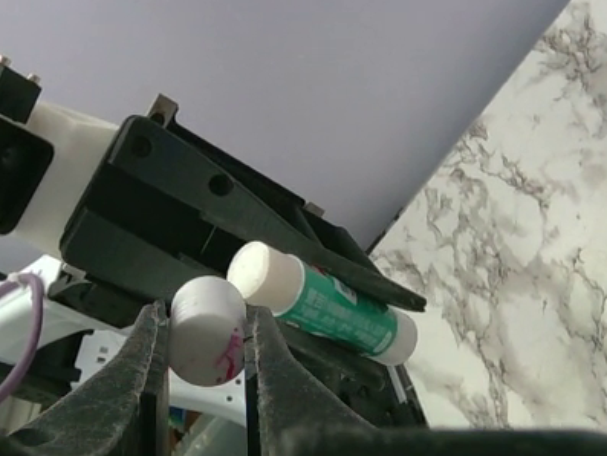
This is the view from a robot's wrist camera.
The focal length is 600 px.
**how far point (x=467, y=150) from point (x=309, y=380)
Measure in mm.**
It's about 679 millimetres.

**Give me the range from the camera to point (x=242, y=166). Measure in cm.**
Somewhere near 25.6 centimetres.

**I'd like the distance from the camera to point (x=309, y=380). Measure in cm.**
Somewhere near 9.3 centimetres.

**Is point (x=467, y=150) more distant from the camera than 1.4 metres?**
No

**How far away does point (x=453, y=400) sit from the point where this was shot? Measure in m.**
The camera is 0.597 metres from point (x=453, y=400).

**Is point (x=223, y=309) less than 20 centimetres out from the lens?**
Yes

